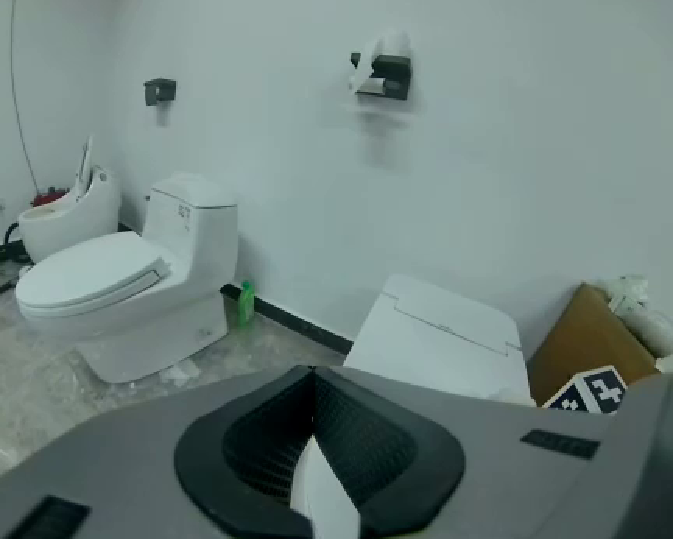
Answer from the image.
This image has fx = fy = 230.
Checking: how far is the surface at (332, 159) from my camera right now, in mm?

758 millimetres

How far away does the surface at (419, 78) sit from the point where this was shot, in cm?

56 centimetres

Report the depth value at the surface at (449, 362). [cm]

45 centimetres

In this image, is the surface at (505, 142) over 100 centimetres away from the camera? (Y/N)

N

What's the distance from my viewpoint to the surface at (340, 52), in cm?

59 centimetres

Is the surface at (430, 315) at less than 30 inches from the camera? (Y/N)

Y

